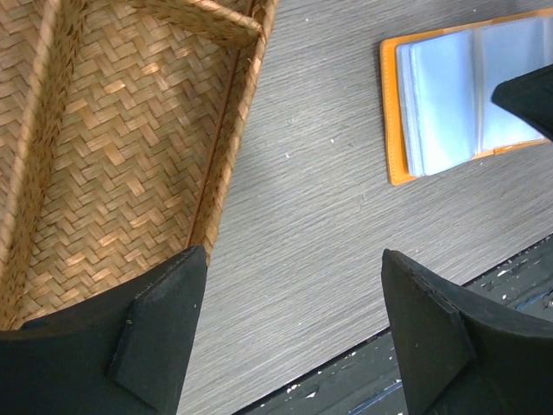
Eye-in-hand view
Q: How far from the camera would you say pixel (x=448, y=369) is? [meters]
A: approximately 0.082 m
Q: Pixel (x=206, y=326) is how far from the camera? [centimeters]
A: approximately 26.4 cm
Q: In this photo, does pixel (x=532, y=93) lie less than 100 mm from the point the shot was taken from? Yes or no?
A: no
